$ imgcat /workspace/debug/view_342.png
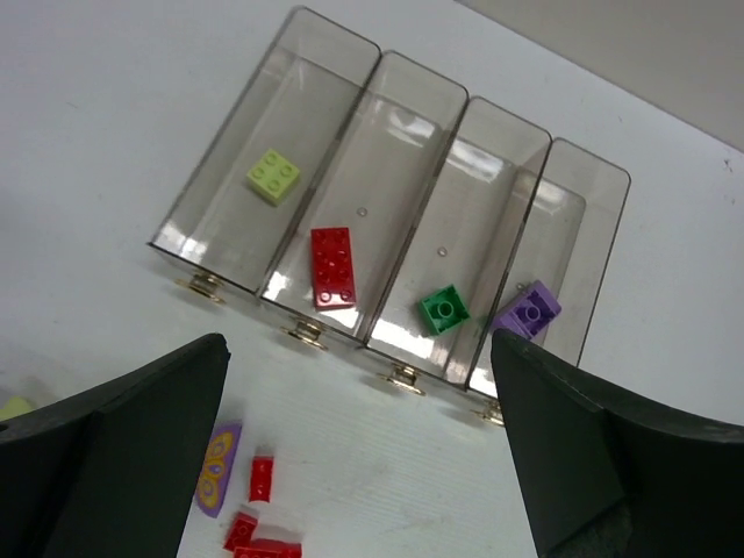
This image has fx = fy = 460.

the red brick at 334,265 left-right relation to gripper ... left
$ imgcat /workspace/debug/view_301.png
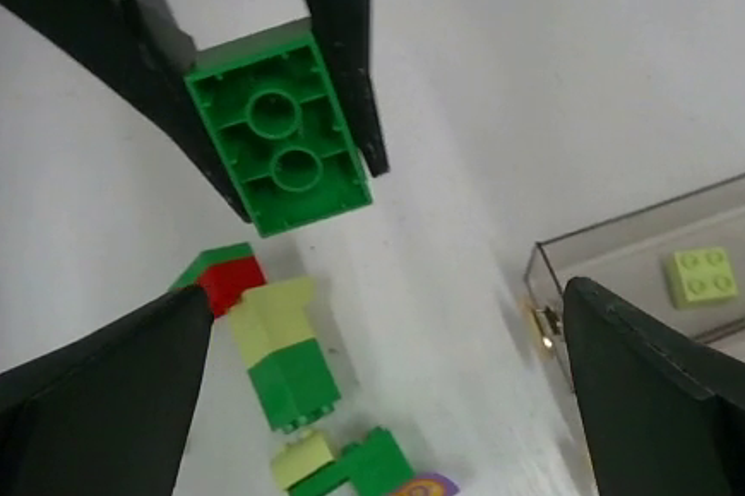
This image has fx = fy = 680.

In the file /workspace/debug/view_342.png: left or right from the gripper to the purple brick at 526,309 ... right
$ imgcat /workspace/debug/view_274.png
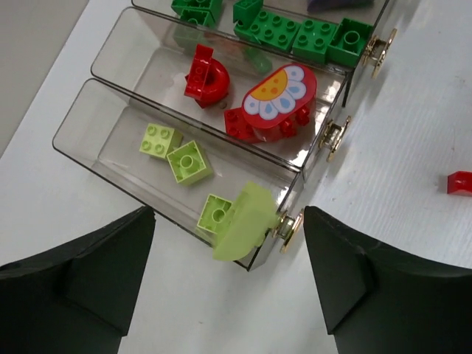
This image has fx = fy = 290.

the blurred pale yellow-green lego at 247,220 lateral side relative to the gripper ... right
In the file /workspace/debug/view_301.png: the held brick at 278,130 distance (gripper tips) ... 51 millimeters
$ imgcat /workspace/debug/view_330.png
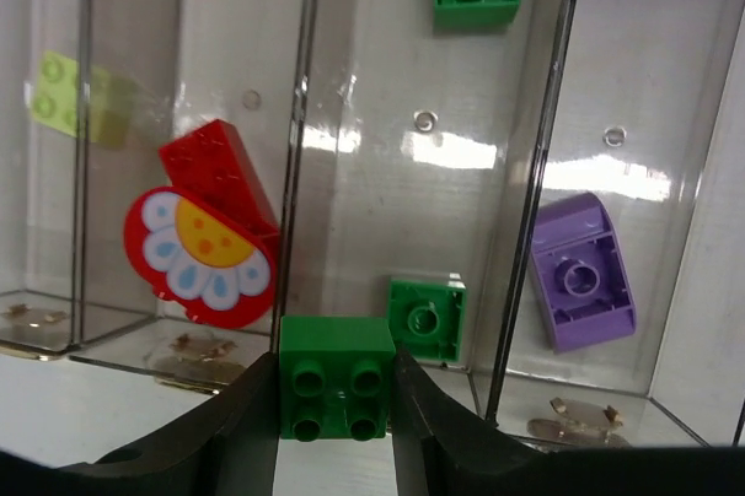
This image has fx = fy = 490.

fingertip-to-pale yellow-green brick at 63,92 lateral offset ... 123 millimeters to the left
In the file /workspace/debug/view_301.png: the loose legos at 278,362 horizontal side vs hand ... left
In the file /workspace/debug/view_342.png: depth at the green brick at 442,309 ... 386 millimeters
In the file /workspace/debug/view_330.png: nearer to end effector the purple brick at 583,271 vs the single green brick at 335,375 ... the single green brick
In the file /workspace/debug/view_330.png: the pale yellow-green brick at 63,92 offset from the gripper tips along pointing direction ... 126 millimeters
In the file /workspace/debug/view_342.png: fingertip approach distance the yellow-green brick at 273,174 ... 224 millimeters
